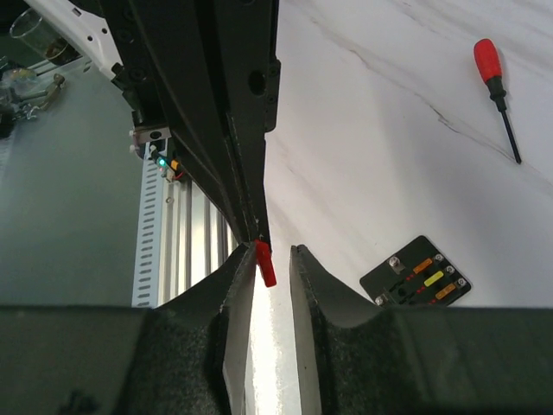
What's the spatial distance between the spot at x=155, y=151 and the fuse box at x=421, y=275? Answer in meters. About 0.438 m
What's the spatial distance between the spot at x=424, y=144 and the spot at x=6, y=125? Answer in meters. About 0.868 m
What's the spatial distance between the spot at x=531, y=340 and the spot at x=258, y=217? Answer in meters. About 0.126 m
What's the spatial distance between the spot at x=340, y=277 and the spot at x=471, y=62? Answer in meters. About 0.317 m
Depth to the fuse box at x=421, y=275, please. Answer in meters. About 0.327 m
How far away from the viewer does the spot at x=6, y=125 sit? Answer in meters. About 0.754 m
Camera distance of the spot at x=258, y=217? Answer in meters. About 0.154 m
